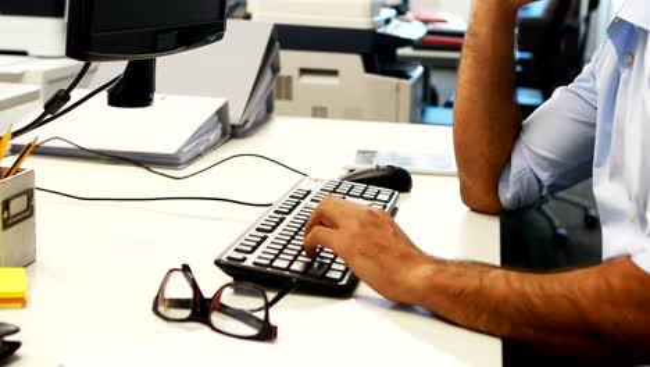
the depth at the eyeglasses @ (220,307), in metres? Approx. 1.525 metres
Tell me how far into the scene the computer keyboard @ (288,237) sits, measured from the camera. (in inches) Approx. 66.4 inches
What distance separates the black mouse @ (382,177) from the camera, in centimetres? Approx. 201.7 centimetres
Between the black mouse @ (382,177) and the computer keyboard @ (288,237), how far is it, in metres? Approx. 0.368 metres
